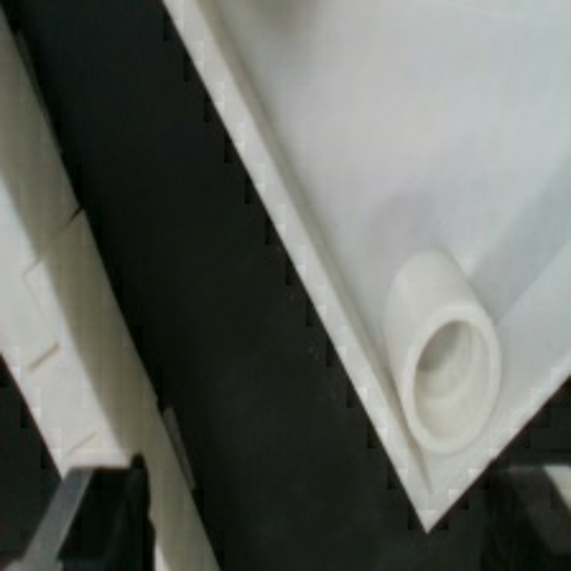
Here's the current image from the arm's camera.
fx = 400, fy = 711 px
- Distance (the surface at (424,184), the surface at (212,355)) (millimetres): 87
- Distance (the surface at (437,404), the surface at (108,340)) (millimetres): 116
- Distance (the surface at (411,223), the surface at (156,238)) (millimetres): 92
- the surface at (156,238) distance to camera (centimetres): 14.6
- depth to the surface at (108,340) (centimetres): 14.1
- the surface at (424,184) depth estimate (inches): 5.6
